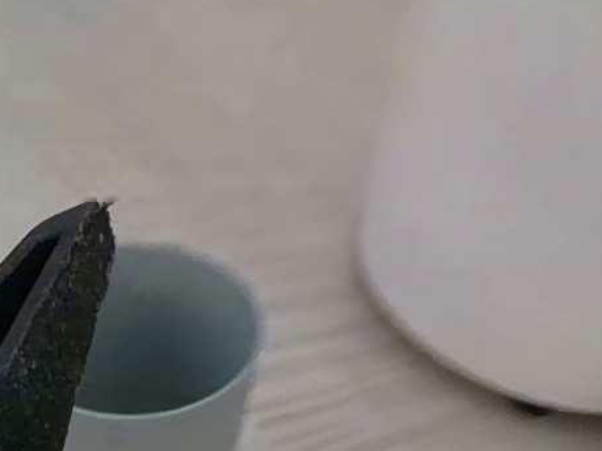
Need the farther of point x=112, y=104 and point x=295, y=50 from the camera.
=> point x=295, y=50
Between point x=180, y=220 and point x=295, y=50, what's the distance? Use centimeters.
=> 25.7
Quick one: point x=575, y=449 or point x=180, y=220, which is farther out from the camera?
=> point x=180, y=220
distance camera point x=412, y=172
Use centimeters.
=> 39.1
From the viewpoint of this shot, is point x=344, y=76 under 50 cm away?
=> no
